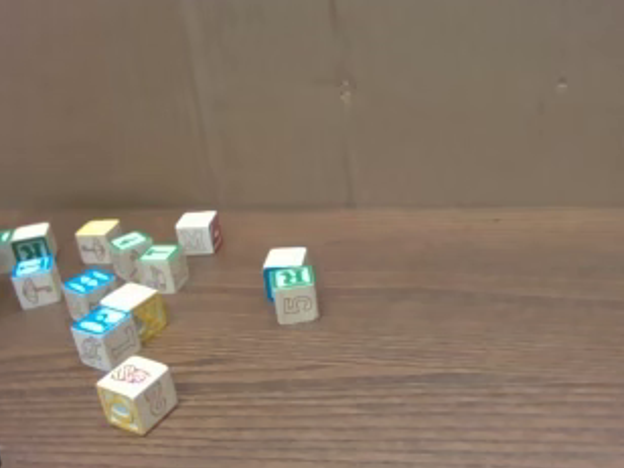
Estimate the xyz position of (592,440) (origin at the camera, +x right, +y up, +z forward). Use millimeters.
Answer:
(148, -109, 335)

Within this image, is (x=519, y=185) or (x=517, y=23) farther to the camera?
(x=519, y=185)

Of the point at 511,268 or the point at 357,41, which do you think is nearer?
the point at 511,268

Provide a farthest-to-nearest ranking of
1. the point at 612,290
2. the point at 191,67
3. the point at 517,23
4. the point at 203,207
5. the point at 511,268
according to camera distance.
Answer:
the point at 203,207, the point at 191,67, the point at 517,23, the point at 511,268, the point at 612,290

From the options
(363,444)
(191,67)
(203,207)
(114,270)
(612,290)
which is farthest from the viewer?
(203,207)

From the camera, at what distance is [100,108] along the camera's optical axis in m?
0.69

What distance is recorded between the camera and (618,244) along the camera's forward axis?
520 mm

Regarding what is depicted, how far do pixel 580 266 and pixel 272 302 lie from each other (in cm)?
24.0

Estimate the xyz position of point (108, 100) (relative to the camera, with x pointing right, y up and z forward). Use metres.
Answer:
(-0.207, 0.137, 0.687)

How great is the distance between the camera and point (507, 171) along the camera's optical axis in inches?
23.64

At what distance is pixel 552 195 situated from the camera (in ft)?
1.96

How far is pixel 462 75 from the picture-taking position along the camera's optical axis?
0.57 m

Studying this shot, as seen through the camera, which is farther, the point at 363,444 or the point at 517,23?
the point at 517,23

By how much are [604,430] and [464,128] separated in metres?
0.32

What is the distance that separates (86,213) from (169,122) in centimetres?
14.8

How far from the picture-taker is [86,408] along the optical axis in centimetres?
41.8

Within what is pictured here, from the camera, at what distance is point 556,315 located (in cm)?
44.3

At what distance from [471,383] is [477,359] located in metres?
0.02

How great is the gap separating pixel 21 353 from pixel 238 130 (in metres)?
0.29

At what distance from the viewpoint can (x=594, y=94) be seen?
0.55 m

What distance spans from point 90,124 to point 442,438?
1.708ft

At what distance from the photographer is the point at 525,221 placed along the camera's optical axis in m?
0.58

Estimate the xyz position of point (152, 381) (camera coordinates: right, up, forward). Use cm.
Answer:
(-9.2, -8.6, 38.7)
